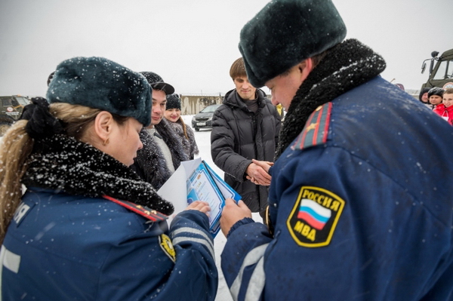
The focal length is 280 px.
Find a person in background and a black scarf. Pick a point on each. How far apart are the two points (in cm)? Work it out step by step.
Person in background: at (245, 139), depth ≈ 178.9 cm
Black scarf: at (87, 173), depth ≈ 71.7 cm
Offset across the image ≈ 49.1 cm
Depth offset = 178.9 − 71.7 = 107.2 cm
Straight-line distance = √(offset across the image² + depth offset²) = √(49.1² + 107.2²) = 117.9 cm
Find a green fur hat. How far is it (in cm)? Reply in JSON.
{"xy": [102, 87], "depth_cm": 79.4}
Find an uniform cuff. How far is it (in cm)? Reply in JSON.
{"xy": [239, 224], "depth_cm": 79.7}
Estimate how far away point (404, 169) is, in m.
0.567
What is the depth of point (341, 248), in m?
0.543
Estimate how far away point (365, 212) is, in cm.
54.8
